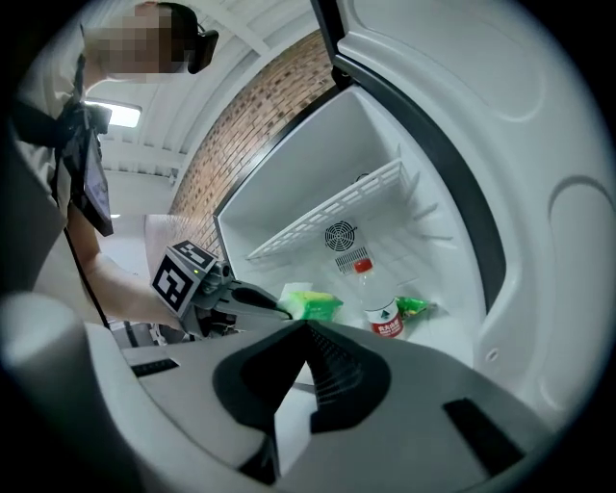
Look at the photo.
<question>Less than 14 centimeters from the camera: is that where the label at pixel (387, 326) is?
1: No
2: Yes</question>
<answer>1</answer>
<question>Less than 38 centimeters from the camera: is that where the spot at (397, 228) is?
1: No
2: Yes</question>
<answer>2</answer>
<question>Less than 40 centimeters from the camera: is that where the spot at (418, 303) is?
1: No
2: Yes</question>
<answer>2</answer>
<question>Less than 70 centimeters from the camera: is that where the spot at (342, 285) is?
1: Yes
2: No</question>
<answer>1</answer>
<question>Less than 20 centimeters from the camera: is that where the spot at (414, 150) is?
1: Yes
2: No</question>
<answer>1</answer>
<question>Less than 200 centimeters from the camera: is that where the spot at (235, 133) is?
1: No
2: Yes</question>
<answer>2</answer>
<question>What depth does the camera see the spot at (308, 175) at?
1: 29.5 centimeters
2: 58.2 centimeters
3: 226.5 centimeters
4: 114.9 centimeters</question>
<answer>1</answer>
